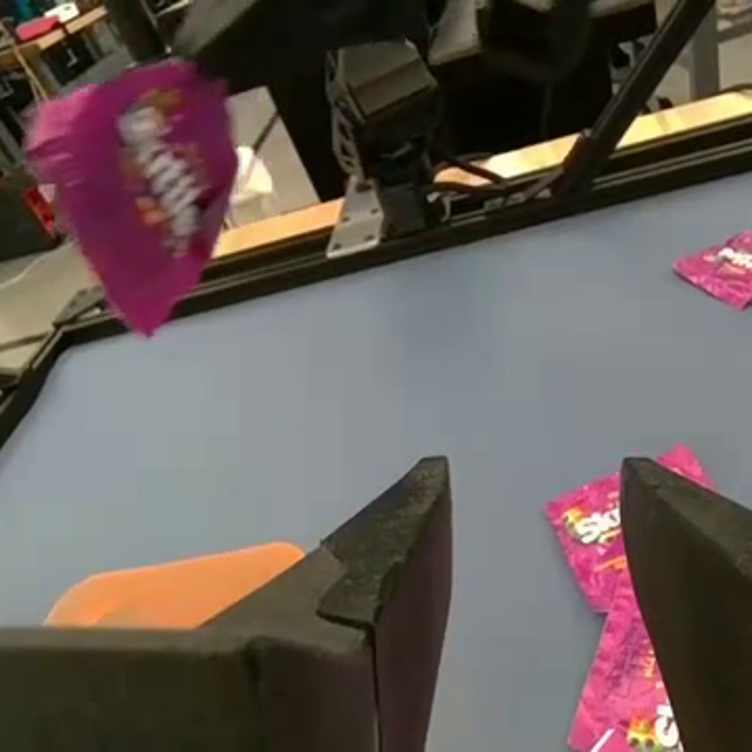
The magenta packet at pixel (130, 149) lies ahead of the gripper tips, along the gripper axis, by 11.2 centimetres.
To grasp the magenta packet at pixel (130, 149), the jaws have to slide left.
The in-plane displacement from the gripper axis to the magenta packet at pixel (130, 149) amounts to 11.2 centimetres to the left and 5.2 centimetres up.
